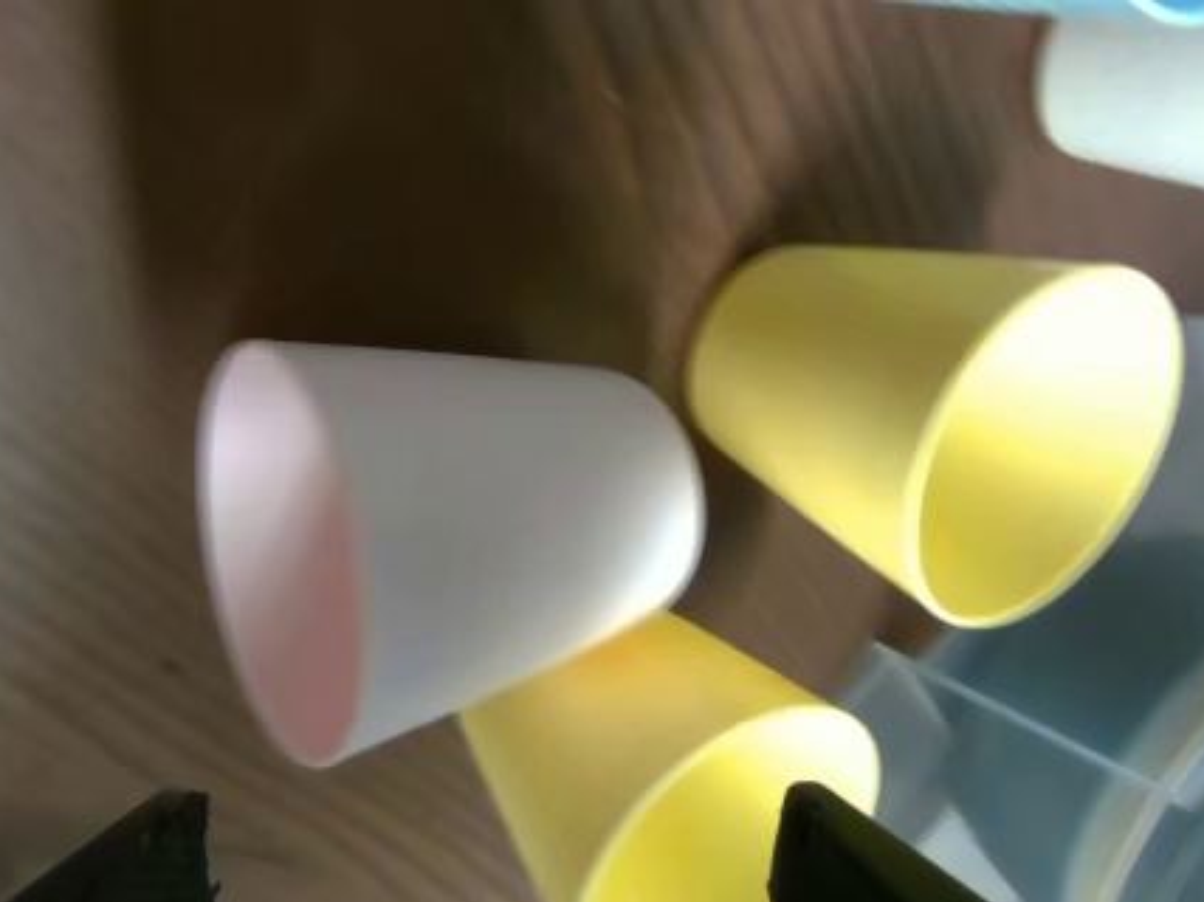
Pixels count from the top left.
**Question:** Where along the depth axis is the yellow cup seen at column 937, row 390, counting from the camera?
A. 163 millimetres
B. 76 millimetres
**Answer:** A

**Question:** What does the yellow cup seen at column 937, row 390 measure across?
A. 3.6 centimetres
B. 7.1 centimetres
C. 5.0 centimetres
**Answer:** B

